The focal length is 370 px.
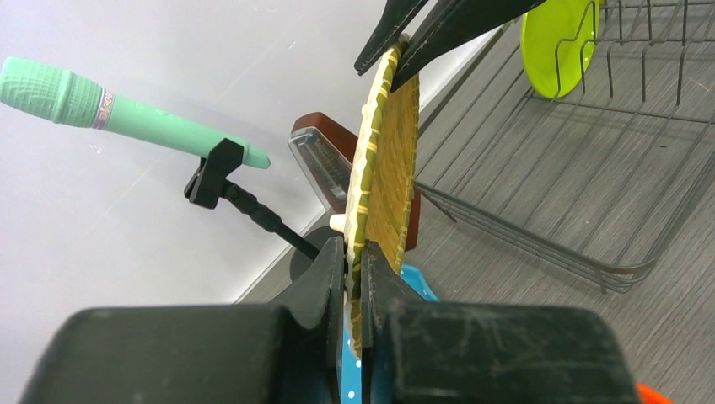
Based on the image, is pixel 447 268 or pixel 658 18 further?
pixel 658 18

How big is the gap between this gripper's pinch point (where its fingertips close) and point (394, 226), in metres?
0.058

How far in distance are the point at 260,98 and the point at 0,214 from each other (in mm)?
326

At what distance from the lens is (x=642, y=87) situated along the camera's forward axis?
1.377 ft

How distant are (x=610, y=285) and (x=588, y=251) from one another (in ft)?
0.156

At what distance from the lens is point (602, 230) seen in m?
0.359

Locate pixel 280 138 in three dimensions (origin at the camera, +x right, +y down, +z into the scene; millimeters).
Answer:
(-115, -96, 542)

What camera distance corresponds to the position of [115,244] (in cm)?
48.3

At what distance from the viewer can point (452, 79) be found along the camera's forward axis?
62.5 centimetres

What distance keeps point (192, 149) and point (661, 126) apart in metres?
0.488

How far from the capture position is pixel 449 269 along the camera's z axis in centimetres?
42.4

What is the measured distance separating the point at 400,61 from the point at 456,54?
1.785ft

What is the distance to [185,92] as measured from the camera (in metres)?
0.452

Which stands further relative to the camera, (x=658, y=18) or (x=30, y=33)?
(x=658, y=18)

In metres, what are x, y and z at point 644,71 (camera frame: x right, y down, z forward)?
(0.321, -0.146, 0.402)

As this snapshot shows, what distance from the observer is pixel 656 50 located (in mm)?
438

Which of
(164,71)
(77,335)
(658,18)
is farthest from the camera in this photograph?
(658,18)

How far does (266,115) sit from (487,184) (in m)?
0.316

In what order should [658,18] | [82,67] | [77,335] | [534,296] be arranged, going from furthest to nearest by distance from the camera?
[658,18], [82,67], [534,296], [77,335]

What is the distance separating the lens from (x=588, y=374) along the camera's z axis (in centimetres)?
3.0

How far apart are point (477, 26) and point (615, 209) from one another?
32.2 cm

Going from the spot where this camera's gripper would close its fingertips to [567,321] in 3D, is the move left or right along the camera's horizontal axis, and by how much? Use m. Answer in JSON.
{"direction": "right", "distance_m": 0.022}

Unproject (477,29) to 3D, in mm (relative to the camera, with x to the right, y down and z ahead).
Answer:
(45, -65, 135)

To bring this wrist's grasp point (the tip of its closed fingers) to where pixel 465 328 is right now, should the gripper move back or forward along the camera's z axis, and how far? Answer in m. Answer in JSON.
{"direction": "back", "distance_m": 0.117}

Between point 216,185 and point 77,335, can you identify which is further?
point 216,185

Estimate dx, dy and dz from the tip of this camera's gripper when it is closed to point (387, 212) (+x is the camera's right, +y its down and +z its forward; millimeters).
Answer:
(19, -13, 46)

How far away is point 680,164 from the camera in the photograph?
0.347 metres
